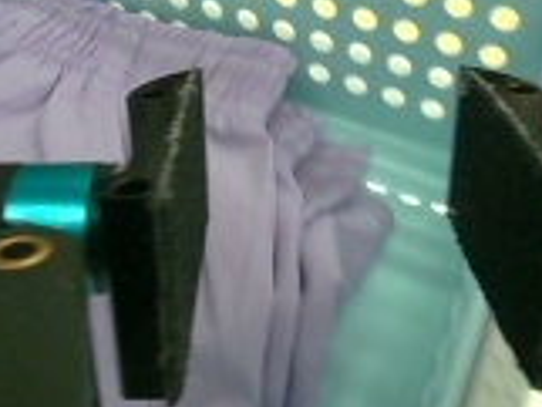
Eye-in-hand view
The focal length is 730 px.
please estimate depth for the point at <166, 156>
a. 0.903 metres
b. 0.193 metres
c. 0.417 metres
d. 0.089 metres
d. 0.089 metres
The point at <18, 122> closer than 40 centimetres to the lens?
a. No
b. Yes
b. Yes
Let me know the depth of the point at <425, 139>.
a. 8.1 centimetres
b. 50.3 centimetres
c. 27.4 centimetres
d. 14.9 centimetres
c. 27.4 centimetres
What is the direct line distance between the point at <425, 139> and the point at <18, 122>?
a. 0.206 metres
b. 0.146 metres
b. 0.146 metres
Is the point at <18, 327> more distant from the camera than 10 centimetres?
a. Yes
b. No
b. No
